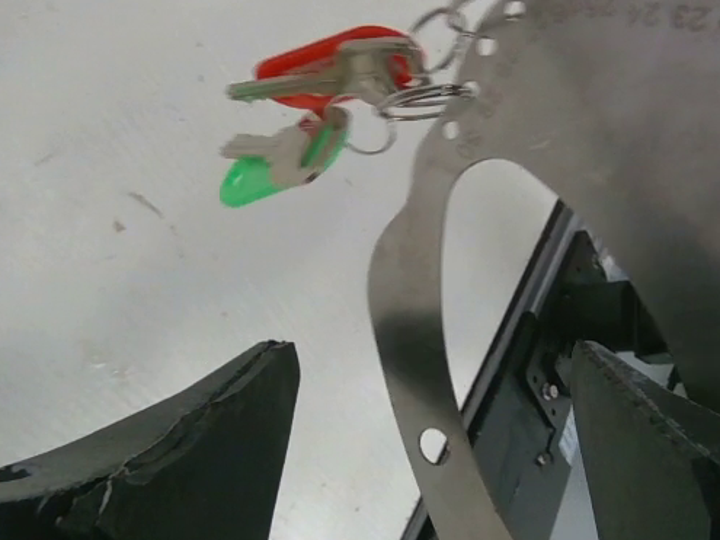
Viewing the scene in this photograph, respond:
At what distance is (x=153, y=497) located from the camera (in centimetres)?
7.9

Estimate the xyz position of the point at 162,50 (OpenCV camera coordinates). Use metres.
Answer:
(-0.089, -0.100, 0.300)

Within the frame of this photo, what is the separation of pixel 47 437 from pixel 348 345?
0.520 ft

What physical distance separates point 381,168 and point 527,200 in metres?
0.195

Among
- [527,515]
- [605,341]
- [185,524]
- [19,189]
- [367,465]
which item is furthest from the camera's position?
[605,341]

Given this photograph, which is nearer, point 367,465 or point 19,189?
point 19,189

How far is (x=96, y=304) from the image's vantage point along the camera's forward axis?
0.865ft

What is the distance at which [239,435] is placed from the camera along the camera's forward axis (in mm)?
111

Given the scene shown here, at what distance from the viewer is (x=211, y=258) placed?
30.4 centimetres

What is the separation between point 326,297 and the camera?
1.157ft

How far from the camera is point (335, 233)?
0.364 meters

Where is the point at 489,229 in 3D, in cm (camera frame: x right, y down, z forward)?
(10.3, -3.2, 49.1)

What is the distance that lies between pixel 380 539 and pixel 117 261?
0.209m

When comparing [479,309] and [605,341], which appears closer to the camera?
[479,309]

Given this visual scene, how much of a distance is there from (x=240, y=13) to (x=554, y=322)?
349mm

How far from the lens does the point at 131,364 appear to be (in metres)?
0.271

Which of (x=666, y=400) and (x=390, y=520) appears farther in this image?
(x=390, y=520)

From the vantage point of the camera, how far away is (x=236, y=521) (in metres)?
0.109

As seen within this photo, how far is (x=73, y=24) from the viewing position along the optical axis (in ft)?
0.895

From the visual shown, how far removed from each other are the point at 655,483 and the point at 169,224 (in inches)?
9.69

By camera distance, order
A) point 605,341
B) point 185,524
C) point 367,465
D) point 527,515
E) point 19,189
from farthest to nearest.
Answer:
point 605,341 → point 527,515 → point 367,465 → point 19,189 → point 185,524

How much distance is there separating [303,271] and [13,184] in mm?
139

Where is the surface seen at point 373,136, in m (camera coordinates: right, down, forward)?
(0.009, -0.083, 0.398)
